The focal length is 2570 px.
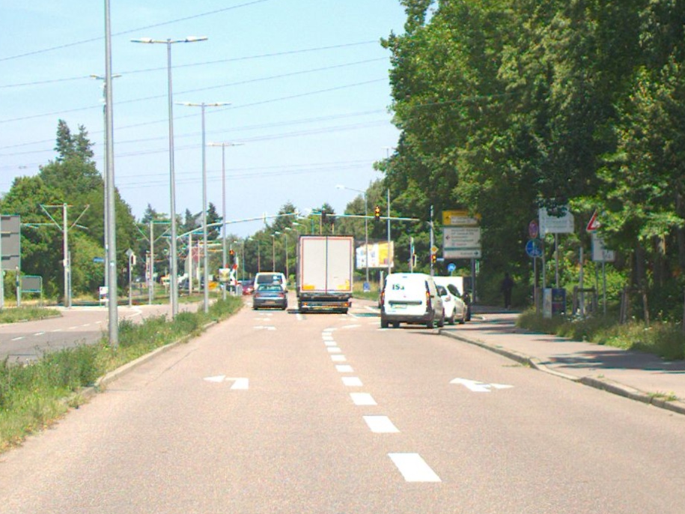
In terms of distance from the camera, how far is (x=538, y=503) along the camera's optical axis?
1720 centimetres

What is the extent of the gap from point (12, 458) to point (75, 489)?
9.90ft

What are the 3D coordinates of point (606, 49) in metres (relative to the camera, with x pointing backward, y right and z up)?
(-76.46, 7.82, 6.12)

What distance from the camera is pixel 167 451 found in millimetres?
22147

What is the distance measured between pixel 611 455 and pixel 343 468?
8.51 ft

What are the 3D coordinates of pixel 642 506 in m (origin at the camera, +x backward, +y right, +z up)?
(-17.20, 2.01, -1.66)

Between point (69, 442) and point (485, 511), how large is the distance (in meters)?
7.42

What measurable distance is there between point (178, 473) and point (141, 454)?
1.88 m

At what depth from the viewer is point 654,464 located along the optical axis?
2076 cm

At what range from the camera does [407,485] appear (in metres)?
18.6

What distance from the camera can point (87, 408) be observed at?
28202mm

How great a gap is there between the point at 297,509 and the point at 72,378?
15497 mm

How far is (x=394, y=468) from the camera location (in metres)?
20.2

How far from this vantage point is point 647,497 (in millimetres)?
17825

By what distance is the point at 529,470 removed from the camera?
2016 cm

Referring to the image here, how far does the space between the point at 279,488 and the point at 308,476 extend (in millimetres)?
1108

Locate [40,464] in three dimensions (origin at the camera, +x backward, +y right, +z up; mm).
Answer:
(-20345, -2400, -1637)

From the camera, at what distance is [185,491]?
1787 cm

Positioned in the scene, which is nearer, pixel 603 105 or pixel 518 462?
pixel 518 462
